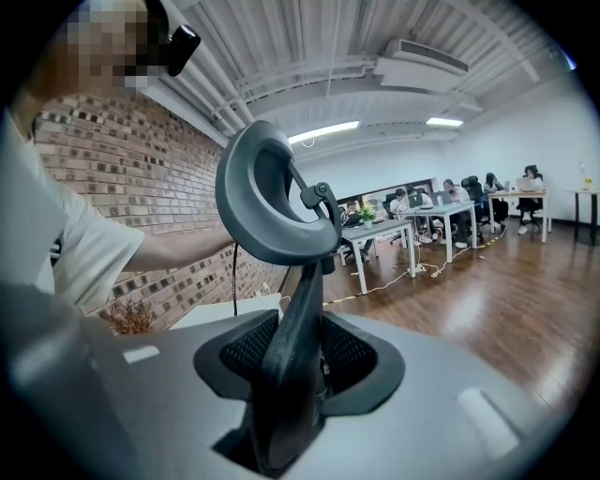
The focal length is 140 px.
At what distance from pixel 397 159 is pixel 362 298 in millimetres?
3831

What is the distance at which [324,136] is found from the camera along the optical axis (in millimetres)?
2710

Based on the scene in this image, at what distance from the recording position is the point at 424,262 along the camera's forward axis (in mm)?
1781

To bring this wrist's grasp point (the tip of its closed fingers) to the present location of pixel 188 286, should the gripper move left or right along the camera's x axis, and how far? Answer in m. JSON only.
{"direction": "left", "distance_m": 0.726}

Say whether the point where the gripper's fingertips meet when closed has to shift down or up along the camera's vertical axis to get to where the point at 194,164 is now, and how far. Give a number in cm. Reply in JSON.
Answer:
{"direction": "up", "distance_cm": 75.7}

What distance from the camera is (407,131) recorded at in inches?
100.01

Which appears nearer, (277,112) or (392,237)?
(277,112)

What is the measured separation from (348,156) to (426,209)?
2.338m

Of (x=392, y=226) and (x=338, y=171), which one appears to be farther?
(x=338, y=171)

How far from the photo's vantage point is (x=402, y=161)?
10.358ft

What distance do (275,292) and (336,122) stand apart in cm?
364.0

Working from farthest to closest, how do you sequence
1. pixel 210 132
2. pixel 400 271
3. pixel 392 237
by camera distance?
1. pixel 392 237
2. pixel 400 271
3. pixel 210 132

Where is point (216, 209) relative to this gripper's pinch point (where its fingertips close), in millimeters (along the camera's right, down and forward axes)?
(-841, -363, 1167)

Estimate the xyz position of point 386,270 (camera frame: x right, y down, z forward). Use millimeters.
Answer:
(1335, 467, 2005)

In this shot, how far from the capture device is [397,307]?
4.016ft

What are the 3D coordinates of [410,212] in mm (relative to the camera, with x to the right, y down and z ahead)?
(1903, -496, 2106)

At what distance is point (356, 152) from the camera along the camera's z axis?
3.227 meters

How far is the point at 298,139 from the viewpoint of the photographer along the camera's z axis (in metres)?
2.011

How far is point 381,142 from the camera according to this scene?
278.9 centimetres

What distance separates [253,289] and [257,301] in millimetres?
962

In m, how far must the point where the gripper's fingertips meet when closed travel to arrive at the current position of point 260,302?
0.674

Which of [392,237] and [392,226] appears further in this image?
[392,237]

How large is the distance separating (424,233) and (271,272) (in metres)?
3.209

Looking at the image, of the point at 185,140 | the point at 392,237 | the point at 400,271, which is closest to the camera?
the point at 185,140

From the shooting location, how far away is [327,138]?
272.7 cm

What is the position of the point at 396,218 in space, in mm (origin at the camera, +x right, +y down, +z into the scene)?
(2015, -464, 2680)

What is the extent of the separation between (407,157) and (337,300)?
4.256 m
